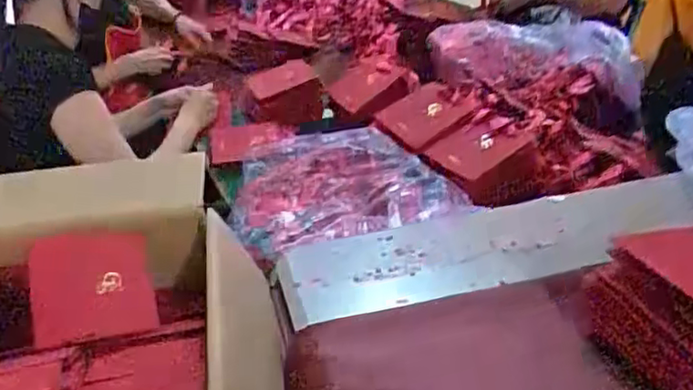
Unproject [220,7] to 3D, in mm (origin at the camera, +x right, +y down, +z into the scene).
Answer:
(-399, -592, 2043)

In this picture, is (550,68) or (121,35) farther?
(121,35)

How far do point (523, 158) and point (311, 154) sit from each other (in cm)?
35.9

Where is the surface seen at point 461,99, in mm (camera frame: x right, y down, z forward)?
(213, -176, 1194)

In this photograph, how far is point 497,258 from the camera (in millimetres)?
577

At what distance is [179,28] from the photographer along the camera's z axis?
181.2 cm

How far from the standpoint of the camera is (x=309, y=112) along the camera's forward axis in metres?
1.40

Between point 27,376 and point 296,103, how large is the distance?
2.749ft

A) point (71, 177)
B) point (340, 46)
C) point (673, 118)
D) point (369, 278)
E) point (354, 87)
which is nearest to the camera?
point (369, 278)

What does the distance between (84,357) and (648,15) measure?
174.0 cm

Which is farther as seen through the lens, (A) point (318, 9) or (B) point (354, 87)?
(A) point (318, 9)

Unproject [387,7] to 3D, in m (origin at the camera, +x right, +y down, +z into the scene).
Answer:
(0.110, -0.509, 1.756)

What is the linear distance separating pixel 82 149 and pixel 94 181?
0.13 meters

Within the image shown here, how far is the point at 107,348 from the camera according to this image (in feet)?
2.51

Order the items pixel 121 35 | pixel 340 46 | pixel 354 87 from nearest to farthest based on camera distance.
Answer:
pixel 354 87, pixel 340 46, pixel 121 35

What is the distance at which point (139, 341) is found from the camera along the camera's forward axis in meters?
0.78

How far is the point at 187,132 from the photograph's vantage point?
1.44 m

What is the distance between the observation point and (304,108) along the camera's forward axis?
139.3 centimetres

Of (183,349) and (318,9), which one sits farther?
(318,9)

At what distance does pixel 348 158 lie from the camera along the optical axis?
3.712 ft

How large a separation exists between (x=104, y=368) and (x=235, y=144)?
78.3 cm

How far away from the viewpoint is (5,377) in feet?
2.22

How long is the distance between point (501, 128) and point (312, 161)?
0.33 meters
